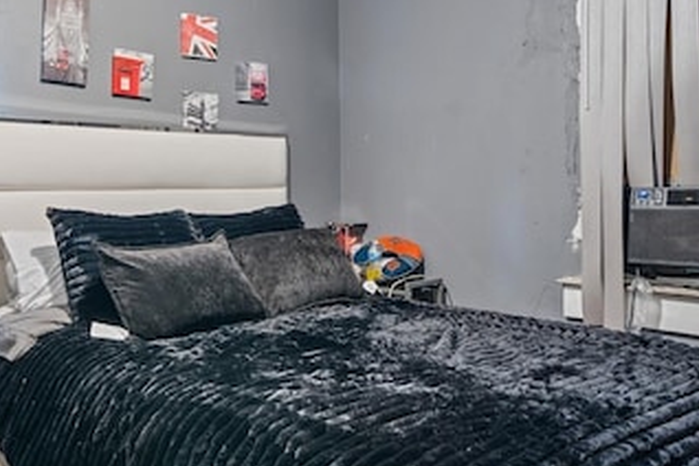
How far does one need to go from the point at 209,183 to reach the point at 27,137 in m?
0.94

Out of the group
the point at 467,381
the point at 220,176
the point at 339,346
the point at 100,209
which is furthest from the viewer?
the point at 220,176

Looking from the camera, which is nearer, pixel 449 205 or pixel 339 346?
pixel 339 346

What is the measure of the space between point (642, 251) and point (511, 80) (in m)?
0.99

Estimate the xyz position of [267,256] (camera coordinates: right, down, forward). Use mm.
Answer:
(-325, 86, 2560)

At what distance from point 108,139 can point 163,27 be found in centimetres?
75

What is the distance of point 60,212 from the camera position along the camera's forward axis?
7.62ft

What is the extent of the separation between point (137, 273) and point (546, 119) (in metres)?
2.10

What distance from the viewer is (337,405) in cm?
141

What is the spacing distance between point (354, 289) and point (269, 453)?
152 cm

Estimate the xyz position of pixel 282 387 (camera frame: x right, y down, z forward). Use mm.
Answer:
(-158, 344, 1524)

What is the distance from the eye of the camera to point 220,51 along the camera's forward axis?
11.2ft

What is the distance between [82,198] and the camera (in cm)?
265

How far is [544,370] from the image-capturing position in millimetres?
1783

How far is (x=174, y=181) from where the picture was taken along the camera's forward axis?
3.01 meters

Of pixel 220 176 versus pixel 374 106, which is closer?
pixel 220 176

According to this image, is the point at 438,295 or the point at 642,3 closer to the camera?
the point at 642,3

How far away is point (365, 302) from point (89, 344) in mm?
1138

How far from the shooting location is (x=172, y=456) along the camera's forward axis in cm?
136

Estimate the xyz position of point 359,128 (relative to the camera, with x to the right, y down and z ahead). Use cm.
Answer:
(4, -62, 401)

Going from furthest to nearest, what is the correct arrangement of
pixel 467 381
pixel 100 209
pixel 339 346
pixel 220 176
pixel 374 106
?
pixel 374 106, pixel 220 176, pixel 100 209, pixel 339 346, pixel 467 381

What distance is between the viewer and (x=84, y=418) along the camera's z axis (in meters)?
1.61

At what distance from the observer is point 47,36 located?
8.75 feet
